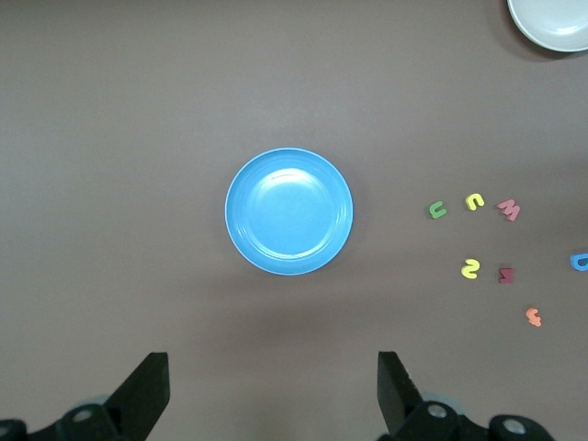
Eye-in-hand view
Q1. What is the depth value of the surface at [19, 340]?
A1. 59.6cm.

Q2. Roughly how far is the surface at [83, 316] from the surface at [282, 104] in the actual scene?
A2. 48.1cm.

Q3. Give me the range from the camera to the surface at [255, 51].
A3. 54.7cm.

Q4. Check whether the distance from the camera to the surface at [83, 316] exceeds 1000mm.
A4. No.

